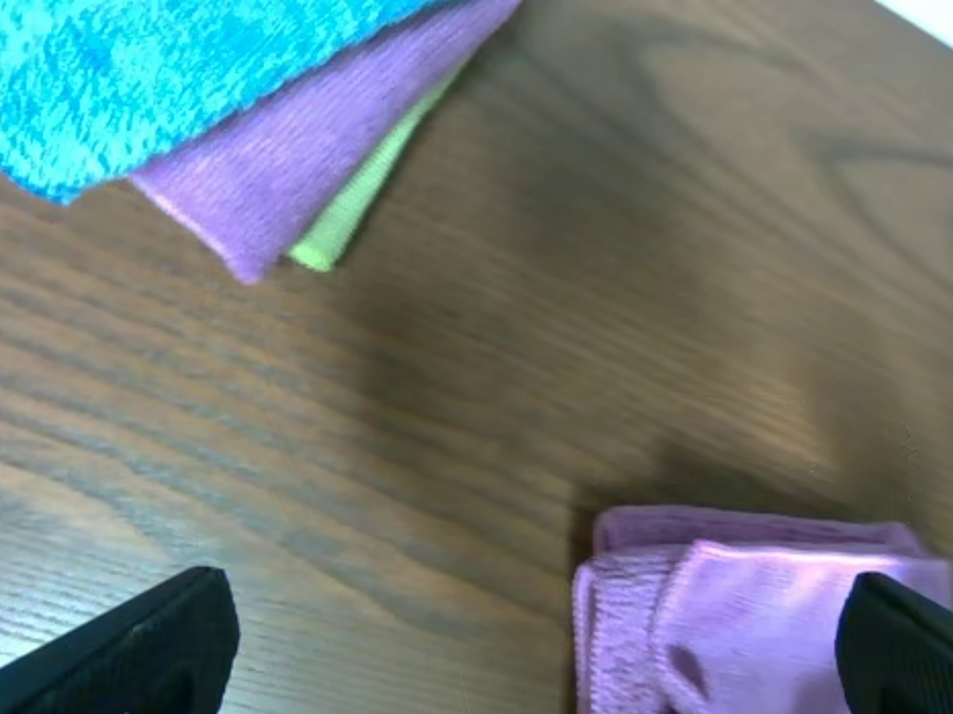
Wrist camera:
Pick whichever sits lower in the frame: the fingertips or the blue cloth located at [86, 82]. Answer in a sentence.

In the frame, the fingertips appear lower than the blue cloth located at [86, 82].

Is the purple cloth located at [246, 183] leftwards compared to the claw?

yes

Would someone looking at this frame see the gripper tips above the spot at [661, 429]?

No.

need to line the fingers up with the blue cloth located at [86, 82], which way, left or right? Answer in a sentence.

Aligning the TCP with the blue cloth located at [86, 82] requires a shift to the left.

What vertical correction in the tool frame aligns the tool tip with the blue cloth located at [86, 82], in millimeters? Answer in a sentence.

The up/down move of the end effector in its own frame that lines it up with the blue cloth located at [86, 82] is 65 mm up.

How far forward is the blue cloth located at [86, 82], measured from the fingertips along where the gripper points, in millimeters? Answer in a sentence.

The forward distance from the fingertips along the tool axis to the blue cloth located at [86, 82] is 92 mm.

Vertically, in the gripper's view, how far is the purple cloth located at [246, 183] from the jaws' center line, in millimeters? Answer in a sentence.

Measured in the wrist cam image, the purple cloth located at [246, 183]'s vertical distance from the end effector's aim line is 38 mm up.

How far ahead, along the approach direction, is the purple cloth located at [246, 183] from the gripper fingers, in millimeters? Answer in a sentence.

For the fingertips to be even with the purple cloth located at [246, 183], the arm must advance 118 mm.

